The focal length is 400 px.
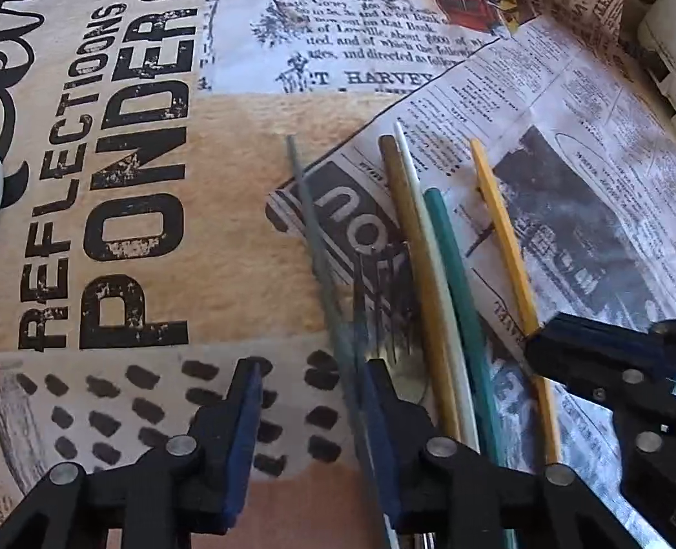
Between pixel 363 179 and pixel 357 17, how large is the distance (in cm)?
11.9

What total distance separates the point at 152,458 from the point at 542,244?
16.7 cm

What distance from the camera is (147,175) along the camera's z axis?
14.2 cm

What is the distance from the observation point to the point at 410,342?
5.40 inches

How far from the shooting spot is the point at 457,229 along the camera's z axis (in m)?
0.156

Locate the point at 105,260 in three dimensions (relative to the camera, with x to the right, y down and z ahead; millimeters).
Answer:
(-85, -5, 127)

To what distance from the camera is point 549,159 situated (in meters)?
0.182

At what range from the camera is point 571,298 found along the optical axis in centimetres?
15.4

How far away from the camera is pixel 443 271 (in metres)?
0.140

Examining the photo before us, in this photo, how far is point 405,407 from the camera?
0.095 m

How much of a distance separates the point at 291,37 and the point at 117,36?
0.325 feet

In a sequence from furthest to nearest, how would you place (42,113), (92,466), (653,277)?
1. (653,277)
2. (42,113)
3. (92,466)

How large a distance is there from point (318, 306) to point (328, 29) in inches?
5.98

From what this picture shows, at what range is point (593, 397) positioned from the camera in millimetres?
104

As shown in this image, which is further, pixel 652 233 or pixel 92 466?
pixel 652 233

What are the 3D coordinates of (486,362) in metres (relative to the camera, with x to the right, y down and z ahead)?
(0.054, 0.032, 0.134)

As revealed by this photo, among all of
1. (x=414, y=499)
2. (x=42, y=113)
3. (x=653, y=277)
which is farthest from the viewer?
(x=653, y=277)

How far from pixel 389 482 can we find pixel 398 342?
2.58 inches

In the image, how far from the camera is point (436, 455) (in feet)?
0.248

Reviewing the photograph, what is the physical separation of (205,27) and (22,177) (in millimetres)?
123

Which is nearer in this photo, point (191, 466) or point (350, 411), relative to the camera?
point (191, 466)

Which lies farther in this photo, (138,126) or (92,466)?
(138,126)

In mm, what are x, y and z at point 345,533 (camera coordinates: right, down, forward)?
(4, 86, 112)
